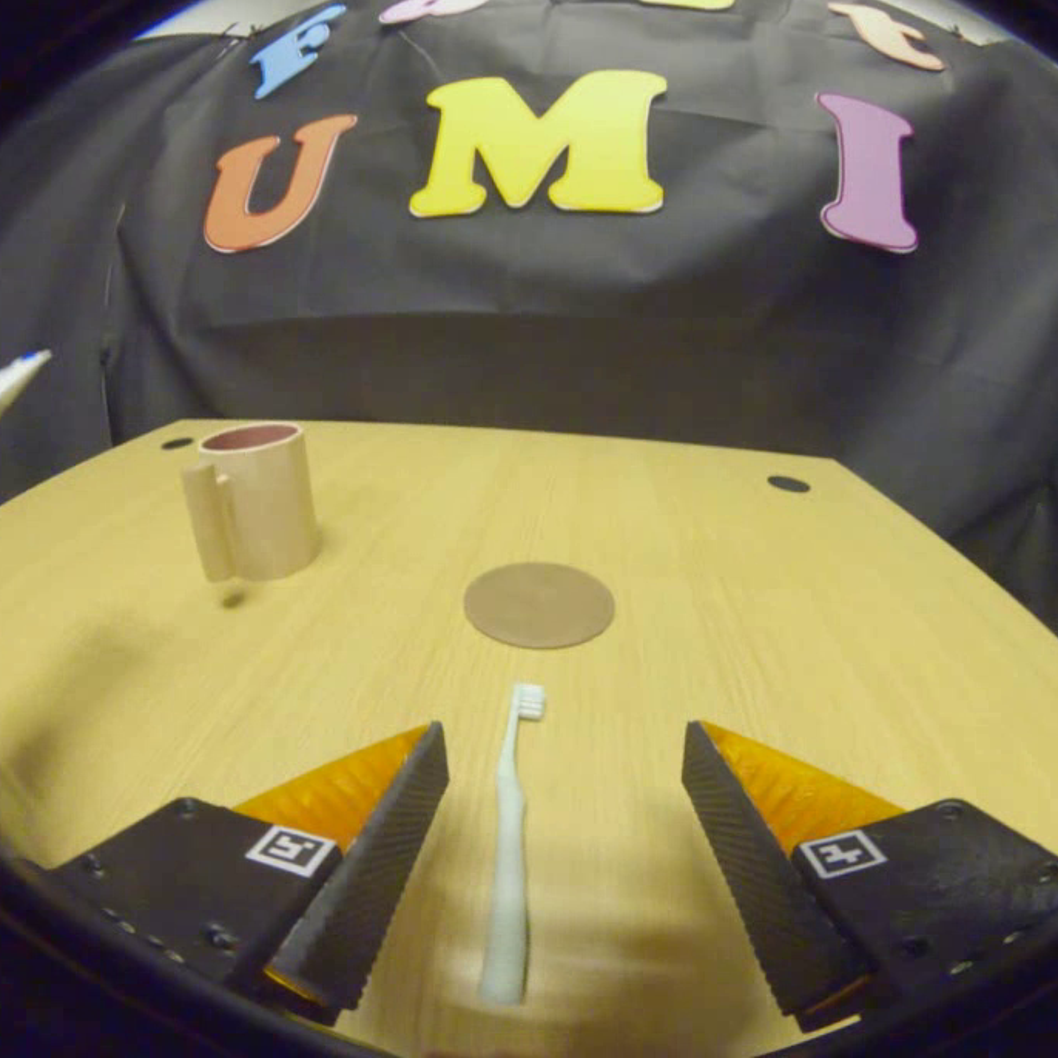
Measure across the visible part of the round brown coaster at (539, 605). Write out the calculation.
Physical size ≈ 9.5 cm
Edges: (463, 605), (614, 605)
Size in pixels = 614 - 463 = 151 px
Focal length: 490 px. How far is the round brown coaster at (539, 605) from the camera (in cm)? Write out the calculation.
Depth = focal length * physical size / size in pixels = 490 * 9.5 / 151 = 30.8 cm
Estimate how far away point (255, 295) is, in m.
0.619
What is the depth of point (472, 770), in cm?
17.9
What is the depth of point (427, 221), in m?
0.561
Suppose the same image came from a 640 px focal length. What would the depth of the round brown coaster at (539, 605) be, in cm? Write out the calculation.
Depth = focal length * physical size / size in pixels = 640 * 9.5 / 151 = 40.3 cm
